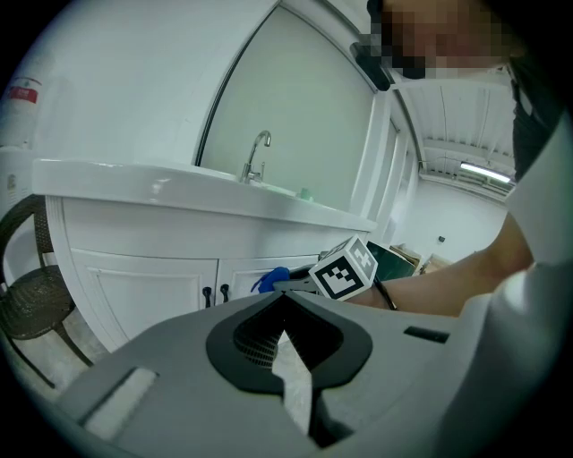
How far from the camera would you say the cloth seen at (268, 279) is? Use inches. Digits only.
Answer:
11.6
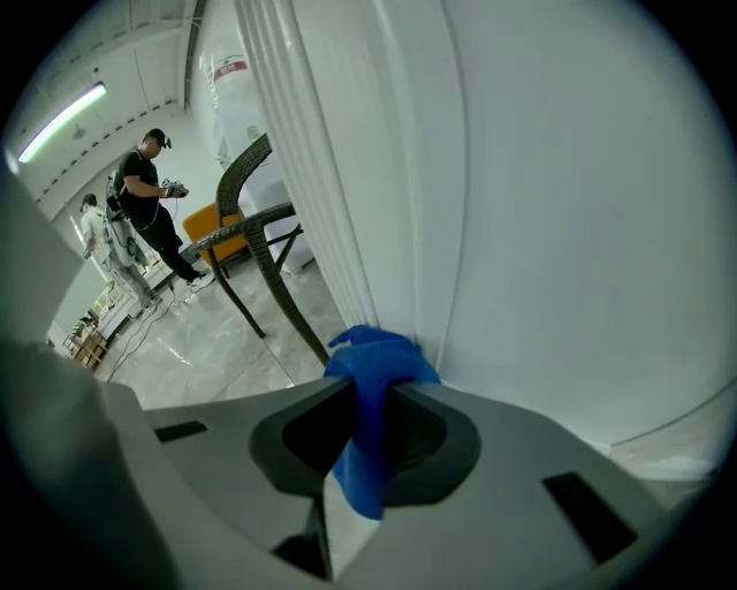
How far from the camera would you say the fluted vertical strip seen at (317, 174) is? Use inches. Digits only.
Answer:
2.9
